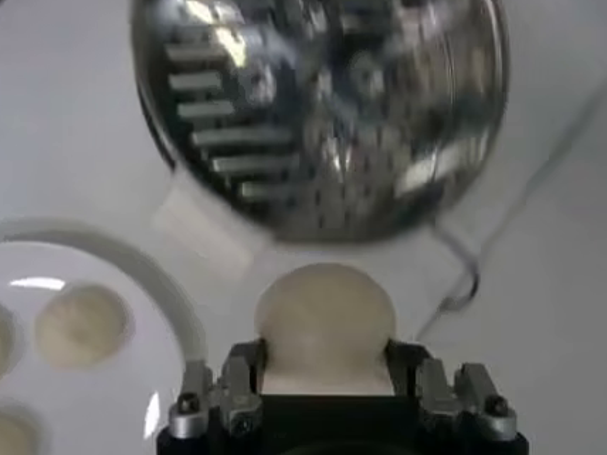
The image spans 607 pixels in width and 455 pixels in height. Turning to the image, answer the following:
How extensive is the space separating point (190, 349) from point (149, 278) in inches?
3.70

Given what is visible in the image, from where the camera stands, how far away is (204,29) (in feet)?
1.29

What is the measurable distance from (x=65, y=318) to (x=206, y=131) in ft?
0.84

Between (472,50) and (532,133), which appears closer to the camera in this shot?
(472,50)

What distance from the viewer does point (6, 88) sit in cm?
47.7

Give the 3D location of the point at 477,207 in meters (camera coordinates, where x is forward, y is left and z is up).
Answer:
(0.637, -0.239, 0.027)

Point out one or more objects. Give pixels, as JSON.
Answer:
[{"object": "bun", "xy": [324, 319]}]

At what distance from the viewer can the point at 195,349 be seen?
53.0 cm

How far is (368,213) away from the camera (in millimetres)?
434

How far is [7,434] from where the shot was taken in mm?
473

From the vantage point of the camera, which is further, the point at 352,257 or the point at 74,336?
the point at 352,257

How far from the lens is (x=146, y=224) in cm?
51.3

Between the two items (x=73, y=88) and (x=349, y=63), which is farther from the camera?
(x=73, y=88)

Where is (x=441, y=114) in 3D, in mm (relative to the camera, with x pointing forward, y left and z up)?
(420, -124, 102)

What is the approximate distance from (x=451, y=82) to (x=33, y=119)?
0.42 m

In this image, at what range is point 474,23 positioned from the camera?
39.5 centimetres

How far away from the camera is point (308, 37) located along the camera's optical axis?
0.41 meters

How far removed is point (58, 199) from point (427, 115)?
0.38 m
